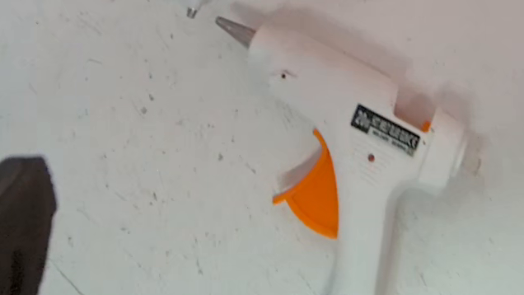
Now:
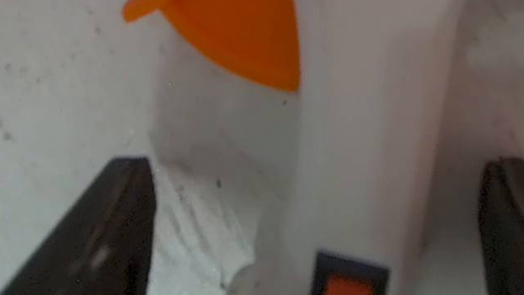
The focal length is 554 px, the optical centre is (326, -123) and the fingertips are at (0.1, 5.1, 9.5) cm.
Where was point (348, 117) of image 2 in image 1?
[355, 239]
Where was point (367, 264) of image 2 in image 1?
out of view
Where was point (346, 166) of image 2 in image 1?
[354, 260]
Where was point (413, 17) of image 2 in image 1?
[378, 201]
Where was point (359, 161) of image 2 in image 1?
[359, 258]
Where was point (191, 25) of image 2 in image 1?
[294, 208]
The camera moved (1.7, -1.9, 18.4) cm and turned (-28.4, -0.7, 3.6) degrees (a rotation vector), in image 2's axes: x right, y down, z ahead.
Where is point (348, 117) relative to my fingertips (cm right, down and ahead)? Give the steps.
Match in image 1: (355, 239)
Lens distortion: small, but non-square pixels can throw off triangulation
Depth ≈ 8.0 cm
Right of the camera ≈ 0.3 cm
Down from the camera ≈ 3.2 cm
Offset = (right, down, depth) - fingertips = (0.3, 3.2, 8.0) - (0.1, 5.1, 9.5) = (0.2, -1.9, -1.5) cm
Would the fingertips close on that exact spot? no
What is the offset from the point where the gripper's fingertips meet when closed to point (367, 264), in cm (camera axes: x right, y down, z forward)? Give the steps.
Match in image 1: out of view, so can't triangulate
Depth ≈ 8.1 cm
Right of the camera ≈ 0.6 cm
Down from the camera ≈ 5.3 cm
Offset = (right, down, depth) - fingertips = (0.6, 5.3, 8.1) - (0.1, 5.1, 9.5) = (0.5, 0.2, -1.4) cm
Would the fingertips close on that exact spot? yes
